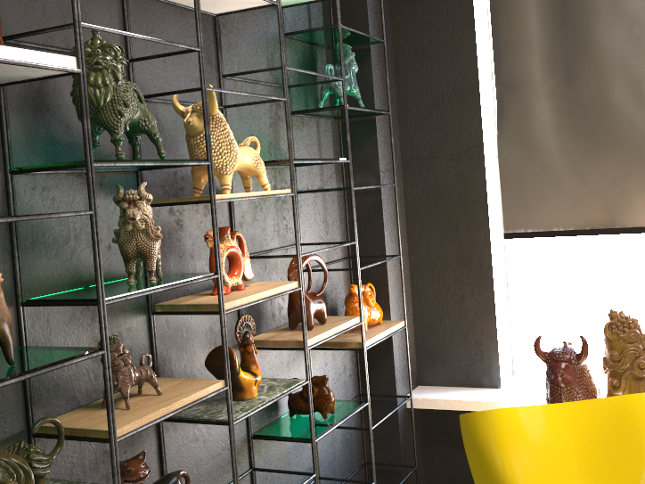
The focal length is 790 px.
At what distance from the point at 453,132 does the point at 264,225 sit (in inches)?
48.9

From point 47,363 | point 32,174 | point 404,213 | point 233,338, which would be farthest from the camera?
point 404,213

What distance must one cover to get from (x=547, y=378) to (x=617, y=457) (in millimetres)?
698

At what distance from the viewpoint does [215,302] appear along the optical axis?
2.45 meters

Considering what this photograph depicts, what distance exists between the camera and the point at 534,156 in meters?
3.69

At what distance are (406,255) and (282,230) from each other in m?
0.97

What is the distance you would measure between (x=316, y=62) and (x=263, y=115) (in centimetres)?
58

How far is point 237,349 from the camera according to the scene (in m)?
2.94

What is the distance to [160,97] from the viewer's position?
2587mm

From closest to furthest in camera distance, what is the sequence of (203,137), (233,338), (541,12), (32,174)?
(32,174)
(203,137)
(233,338)
(541,12)

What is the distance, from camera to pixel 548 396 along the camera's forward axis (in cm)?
316

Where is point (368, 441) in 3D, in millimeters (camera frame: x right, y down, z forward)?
(228, 980, 3920)

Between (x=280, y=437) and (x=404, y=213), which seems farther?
(x=404, y=213)

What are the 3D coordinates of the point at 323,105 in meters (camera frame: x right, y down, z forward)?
(0.01, -0.63, 3.65)

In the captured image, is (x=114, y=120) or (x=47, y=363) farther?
(x=114, y=120)

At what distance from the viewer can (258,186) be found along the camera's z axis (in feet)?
10.2

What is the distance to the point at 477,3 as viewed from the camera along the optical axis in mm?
3815

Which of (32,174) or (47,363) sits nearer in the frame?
(47,363)

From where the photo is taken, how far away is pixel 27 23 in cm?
210

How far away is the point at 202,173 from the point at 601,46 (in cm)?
202

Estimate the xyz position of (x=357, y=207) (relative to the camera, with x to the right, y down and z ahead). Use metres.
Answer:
(0.17, -0.17, 3.82)

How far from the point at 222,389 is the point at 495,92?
2153 mm

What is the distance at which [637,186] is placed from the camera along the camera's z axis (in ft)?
11.5
